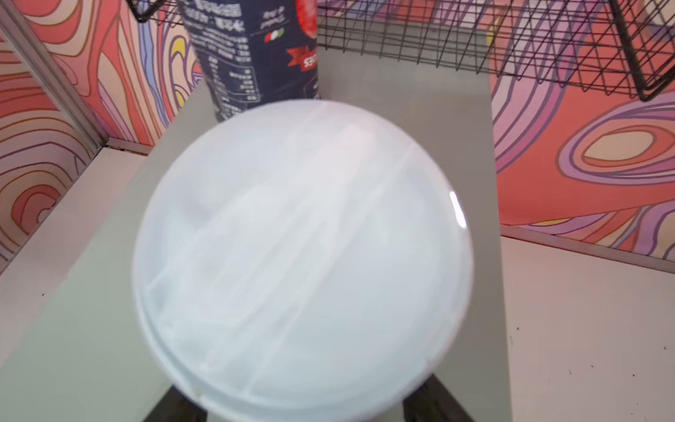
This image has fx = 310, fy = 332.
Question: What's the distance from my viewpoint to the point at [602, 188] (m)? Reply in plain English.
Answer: Looks like 0.515 m.

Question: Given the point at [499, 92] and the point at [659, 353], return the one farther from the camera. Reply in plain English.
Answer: The point at [659, 353], by depth.

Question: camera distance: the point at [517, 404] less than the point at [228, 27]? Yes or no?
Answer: No.

